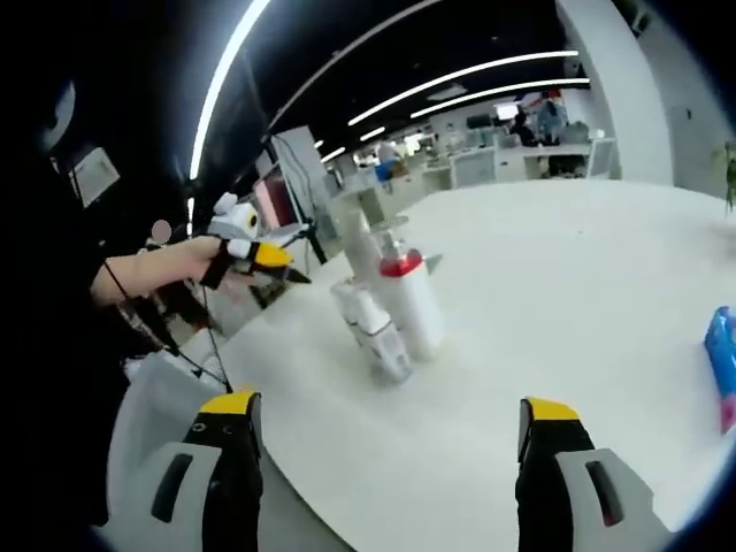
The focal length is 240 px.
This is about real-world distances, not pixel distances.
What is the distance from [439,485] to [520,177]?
2435 mm

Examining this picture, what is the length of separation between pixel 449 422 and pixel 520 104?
17.156ft

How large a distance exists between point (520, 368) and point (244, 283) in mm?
408

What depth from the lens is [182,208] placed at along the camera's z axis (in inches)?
123.53

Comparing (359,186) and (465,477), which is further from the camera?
(359,186)

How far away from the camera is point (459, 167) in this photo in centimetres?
159.6

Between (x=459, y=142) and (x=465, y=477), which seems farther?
(x=459, y=142)

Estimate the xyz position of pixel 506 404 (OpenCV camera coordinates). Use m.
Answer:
(0.116, 0.112, 0.188)

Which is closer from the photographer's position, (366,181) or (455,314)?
(455,314)

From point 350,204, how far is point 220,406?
390.7 centimetres

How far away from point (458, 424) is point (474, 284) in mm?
238

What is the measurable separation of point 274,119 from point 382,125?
7.560 feet

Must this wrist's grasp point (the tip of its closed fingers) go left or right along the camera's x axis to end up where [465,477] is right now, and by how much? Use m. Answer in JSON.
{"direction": "right", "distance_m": 0.056}

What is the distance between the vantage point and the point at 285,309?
1.883 feet

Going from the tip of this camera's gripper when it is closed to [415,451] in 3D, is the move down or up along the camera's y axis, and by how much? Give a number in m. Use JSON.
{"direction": "down", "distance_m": 0.096}

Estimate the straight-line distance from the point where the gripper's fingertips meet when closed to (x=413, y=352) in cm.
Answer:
15.4

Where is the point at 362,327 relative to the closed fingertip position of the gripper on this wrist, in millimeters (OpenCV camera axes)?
(-31, -15, 106)

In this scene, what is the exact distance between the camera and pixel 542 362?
0.206 metres

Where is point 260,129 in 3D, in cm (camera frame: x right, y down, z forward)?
(-33.5, -42.7, 49.8)

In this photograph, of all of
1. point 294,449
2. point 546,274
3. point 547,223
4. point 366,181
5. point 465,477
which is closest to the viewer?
point 465,477

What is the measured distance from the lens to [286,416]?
267 mm

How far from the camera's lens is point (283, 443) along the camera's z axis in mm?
229

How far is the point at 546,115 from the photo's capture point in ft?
8.538

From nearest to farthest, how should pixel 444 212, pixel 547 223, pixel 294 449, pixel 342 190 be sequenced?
pixel 294 449
pixel 547 223
pixel 444 212
pixel 342 190

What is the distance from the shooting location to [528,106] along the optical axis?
9.431ft

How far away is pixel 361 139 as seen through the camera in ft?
15.200

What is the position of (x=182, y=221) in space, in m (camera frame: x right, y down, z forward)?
(-3.687, -1.182, 3.200)
